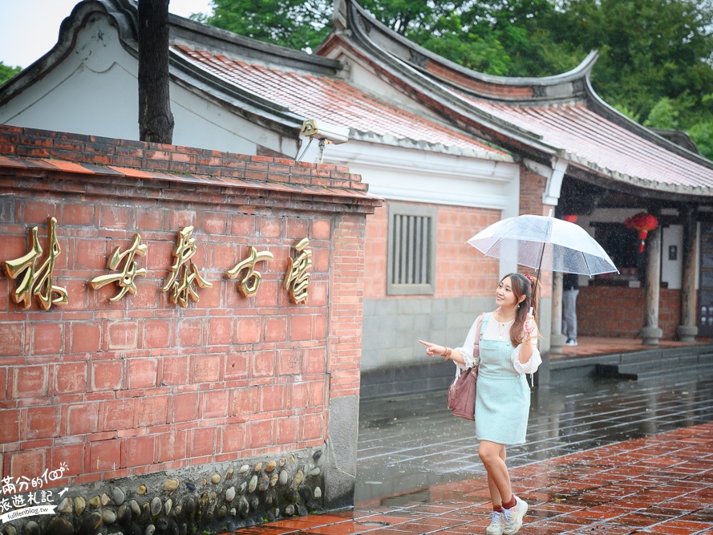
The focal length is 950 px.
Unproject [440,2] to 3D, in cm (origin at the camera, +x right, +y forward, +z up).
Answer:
(252, 2830, 794)

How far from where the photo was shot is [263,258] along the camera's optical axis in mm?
5874

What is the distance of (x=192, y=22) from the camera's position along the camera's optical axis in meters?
12.1

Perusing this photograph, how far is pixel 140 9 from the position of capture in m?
7.15

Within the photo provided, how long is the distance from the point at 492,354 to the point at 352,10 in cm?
889

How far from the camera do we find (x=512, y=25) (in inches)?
1177

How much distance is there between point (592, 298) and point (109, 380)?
47.0 ft

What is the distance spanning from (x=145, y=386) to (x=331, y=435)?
1.56 metres

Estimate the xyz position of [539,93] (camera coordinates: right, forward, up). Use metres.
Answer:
(3.29, 16.98, 3.13)

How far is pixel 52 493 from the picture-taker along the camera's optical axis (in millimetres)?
4864

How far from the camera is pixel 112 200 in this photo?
199 inches

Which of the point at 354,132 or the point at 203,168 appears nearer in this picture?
the point at 203,168

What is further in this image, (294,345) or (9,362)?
(294,345)

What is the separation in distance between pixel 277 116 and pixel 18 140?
5367 millimetres

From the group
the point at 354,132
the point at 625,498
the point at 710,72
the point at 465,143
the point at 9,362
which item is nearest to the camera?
the point at 9,362

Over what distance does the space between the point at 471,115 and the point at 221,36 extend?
3.49 meters

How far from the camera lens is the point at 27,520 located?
4.76 metres

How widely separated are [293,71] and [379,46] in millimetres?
1393

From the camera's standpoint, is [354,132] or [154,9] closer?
[154,9]

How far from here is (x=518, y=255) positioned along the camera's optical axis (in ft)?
21.0

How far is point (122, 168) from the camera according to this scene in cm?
514

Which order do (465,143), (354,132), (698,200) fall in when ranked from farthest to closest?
1. (698,200)
2. (465,143)
3. (354,132)

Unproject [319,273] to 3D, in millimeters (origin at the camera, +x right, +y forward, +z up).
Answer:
(-244, 6271, -37)
